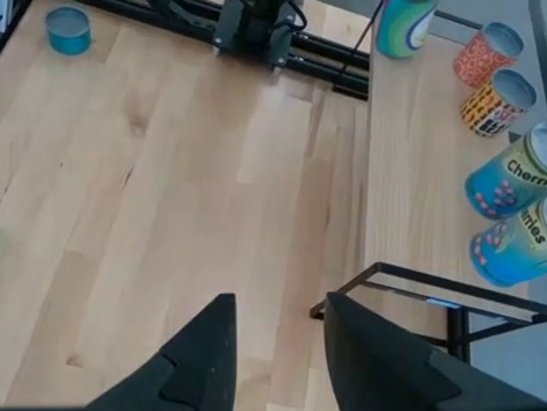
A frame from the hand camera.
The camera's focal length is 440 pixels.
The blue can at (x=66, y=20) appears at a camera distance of 25 inches.
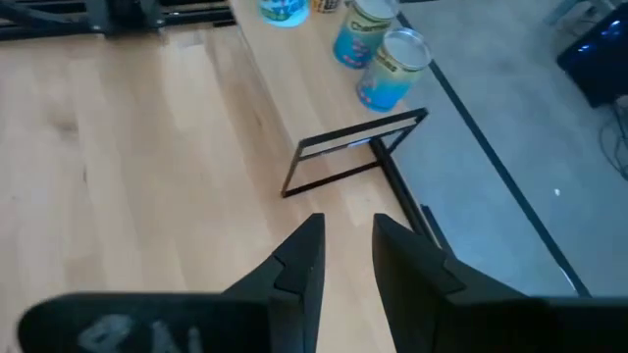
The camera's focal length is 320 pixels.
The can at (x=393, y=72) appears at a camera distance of 16 inches.
